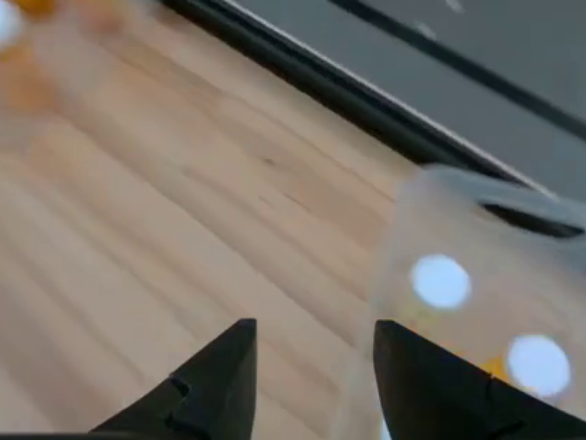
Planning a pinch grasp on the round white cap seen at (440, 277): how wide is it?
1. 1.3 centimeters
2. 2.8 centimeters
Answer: 2
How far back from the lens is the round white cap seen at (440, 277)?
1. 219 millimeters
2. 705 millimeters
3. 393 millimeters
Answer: 1
